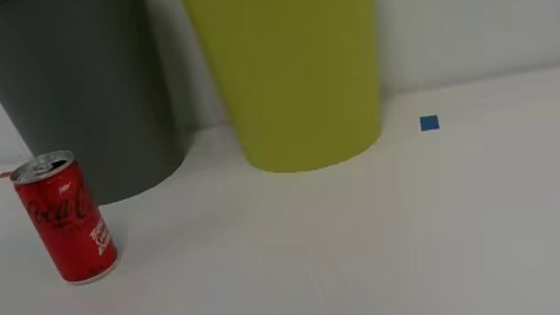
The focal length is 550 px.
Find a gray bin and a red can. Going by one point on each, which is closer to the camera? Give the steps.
Gray bin: pixel (89, 66), depth ≈ 52.4 cm
Red can: pixel (55, 193), depth ≈ 42.6 cm
Compare the depths: 42.6 < 52.4
Closer to the camera: red can
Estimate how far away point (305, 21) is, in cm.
47.3
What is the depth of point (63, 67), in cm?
51.5
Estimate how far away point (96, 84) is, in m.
0.535
